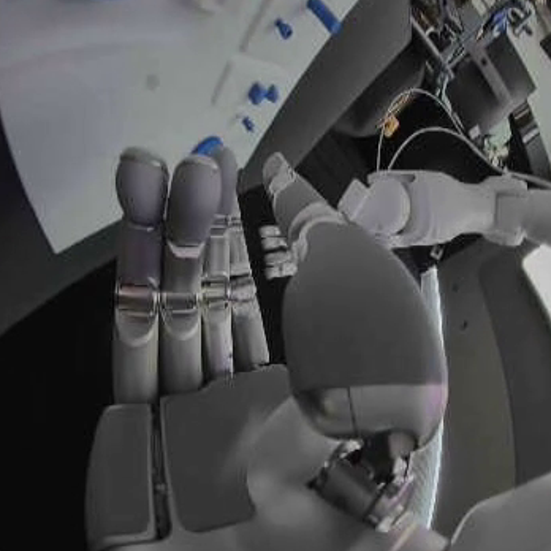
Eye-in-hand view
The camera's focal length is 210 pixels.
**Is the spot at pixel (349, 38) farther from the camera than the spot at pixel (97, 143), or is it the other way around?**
The spot at pixel (349, 38) is the more distant one.

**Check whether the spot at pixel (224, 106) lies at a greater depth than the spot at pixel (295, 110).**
no

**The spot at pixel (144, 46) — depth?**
It's about 10.5 centimeters away.

